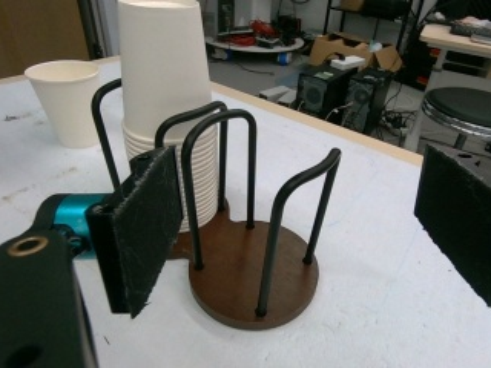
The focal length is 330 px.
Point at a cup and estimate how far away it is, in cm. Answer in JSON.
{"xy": [71, 92], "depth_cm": 37.6}
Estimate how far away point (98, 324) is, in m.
0.236
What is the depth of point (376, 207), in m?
0.373
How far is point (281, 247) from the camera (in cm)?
29.7
